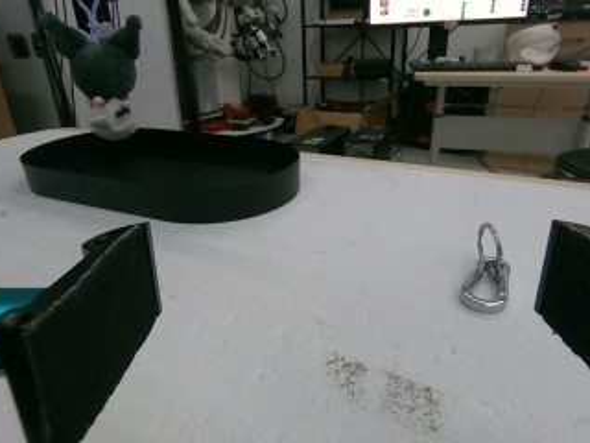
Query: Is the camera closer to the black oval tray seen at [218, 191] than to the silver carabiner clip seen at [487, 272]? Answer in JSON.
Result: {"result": false}
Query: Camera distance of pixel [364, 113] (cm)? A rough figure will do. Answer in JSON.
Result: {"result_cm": 250}
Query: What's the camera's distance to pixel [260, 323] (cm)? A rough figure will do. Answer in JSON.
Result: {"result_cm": 21}
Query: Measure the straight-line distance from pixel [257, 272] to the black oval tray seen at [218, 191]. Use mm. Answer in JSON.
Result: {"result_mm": 84}
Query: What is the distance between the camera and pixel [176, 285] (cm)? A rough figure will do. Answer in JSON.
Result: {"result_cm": 24}
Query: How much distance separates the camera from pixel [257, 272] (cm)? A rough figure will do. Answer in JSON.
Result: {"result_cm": 25}
